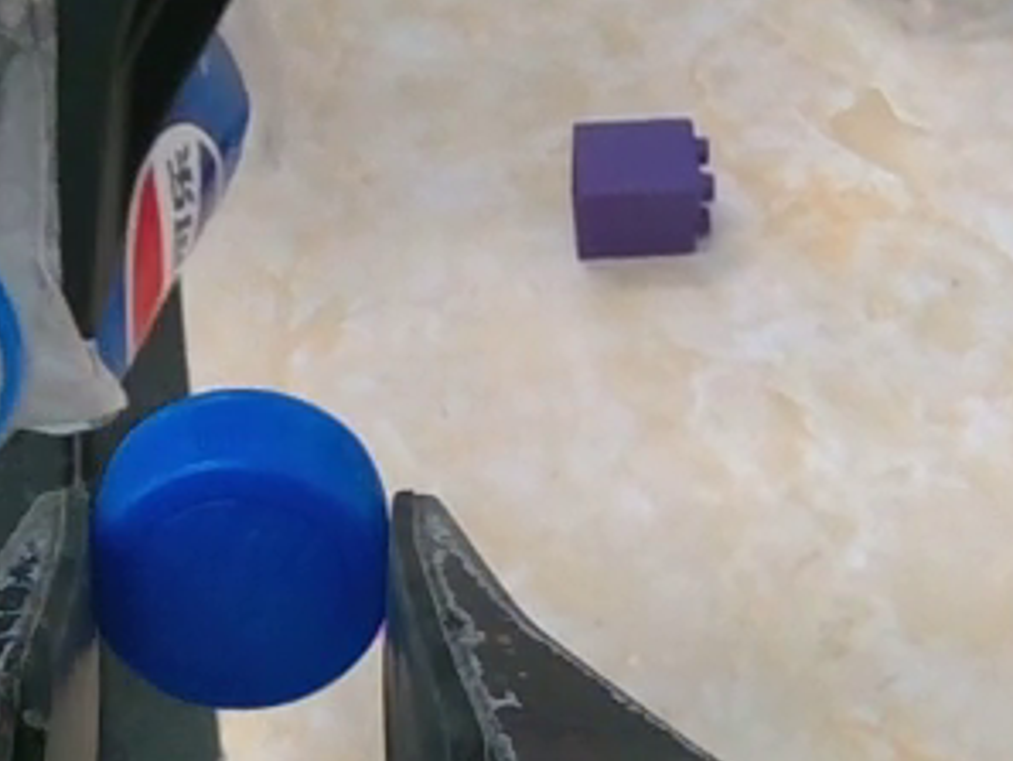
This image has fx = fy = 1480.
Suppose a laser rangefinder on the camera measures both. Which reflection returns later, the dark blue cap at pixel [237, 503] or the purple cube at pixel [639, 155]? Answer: the purple cube
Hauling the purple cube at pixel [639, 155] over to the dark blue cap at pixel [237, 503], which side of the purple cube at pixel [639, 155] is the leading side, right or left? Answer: left
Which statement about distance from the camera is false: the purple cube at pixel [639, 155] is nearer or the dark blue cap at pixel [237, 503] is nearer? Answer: the purple cube is nearer
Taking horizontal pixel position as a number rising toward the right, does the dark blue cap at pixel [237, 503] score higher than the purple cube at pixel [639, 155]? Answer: no
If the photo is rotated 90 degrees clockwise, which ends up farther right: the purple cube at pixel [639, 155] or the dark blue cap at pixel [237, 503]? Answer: the purple cube
